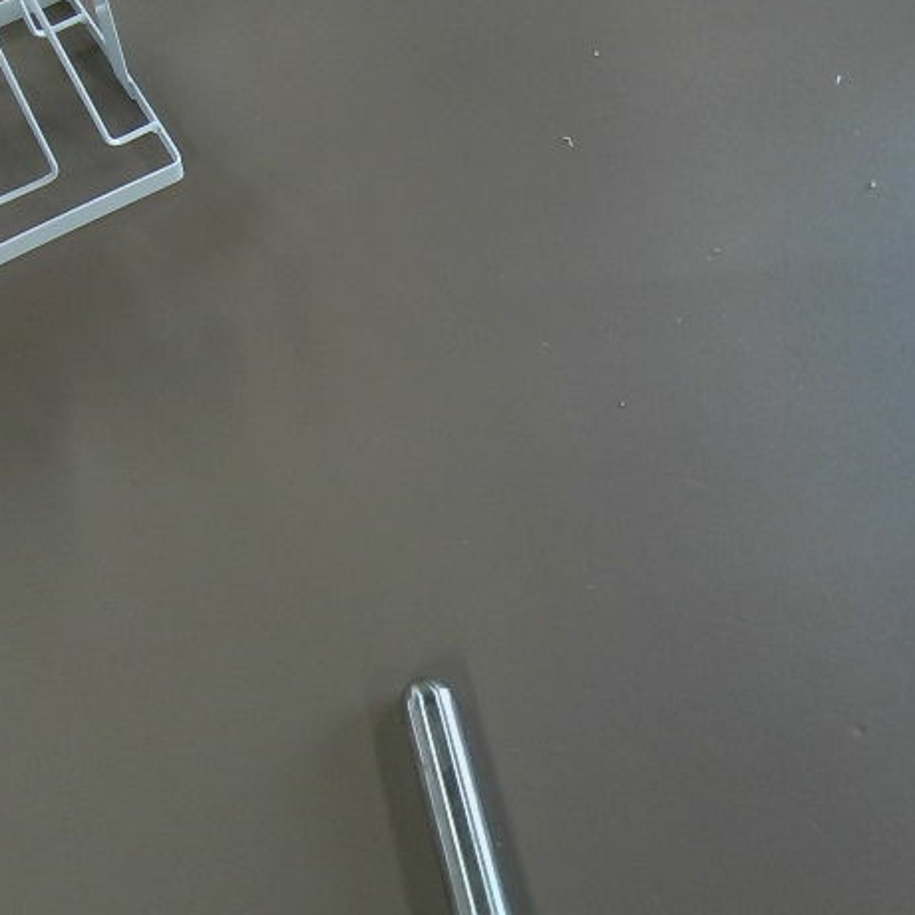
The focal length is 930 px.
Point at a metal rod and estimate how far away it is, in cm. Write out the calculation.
Location: (444, 766)
Edges: (429, 807), (479, 794)
Span in the image = sqrt((479 - 429)^2 + (807 - 794)^2) = 52 px
Actual span: about 2.2 cm
Distance from the camera = focal length * actual span / span in the image = 930 * 2.2 / 52 = 39.3 cm
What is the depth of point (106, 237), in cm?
46.3
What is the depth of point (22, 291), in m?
0.45
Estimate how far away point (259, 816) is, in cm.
39.2
